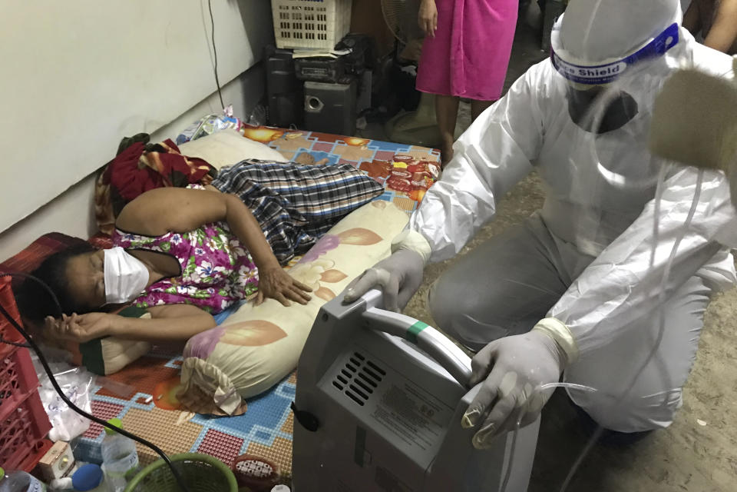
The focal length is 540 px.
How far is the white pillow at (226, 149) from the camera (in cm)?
186.0
